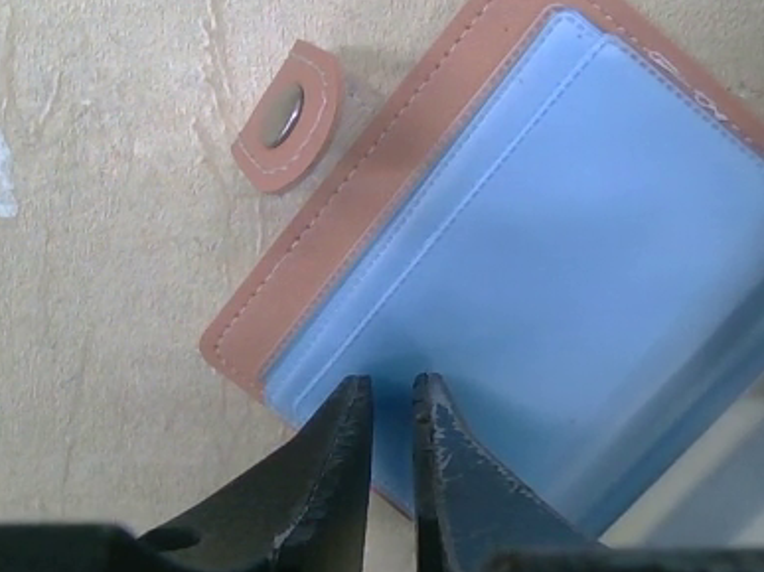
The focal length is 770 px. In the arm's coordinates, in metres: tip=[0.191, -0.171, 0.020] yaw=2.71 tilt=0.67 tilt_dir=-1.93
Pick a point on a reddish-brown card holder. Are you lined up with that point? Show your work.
Reddish-brown card holder: pixel (385, 148)
Going straight down, the gripper lands at: (392, 389)
Offset right in the picture ≈ -0.001 m
Offset up in the picture ≈ 0.047 m
Picture right, in the arm's axes = (cos(yaw), sin(yaw)) = (cos(2.71), sin(2.71)) = (-0.908, 0.418)
Picture up, in the arm's axes = (-sin(yaw), cos(yaw)) = (-0.418, -0.908)
Move = offset right × picture right + offset up × picture up = -0.001 × (-0.908, 0.418) + 0.047 × (-0.418, -0.908) = (-0.019, -0.043) m
Target = tip + move = (0.191, -0.171) + (-0.019, -0.043) = (0.172, -0.214) m
Distance to move = √((-0.019)² + (-0.043)²) = 0.047 m
Lined up (within 0.02 m)? 0.047 ≥ 0.02, so no
